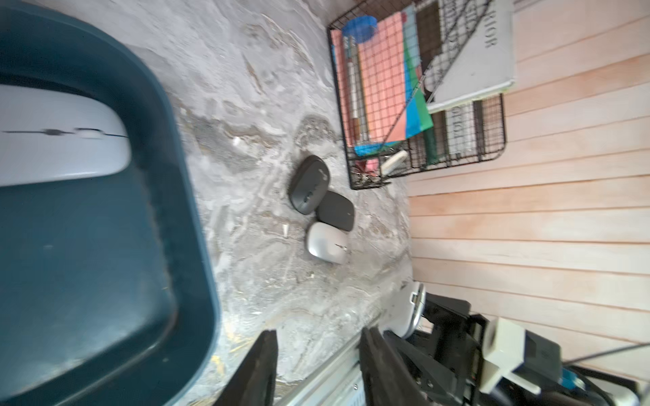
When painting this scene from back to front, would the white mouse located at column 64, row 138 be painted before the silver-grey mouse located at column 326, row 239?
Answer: no
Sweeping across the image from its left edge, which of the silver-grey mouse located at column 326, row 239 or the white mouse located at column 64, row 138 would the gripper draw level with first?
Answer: the white mouse
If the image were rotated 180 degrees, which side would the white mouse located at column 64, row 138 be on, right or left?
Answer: right
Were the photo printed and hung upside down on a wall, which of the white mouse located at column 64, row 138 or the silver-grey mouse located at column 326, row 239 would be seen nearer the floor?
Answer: the white mouse
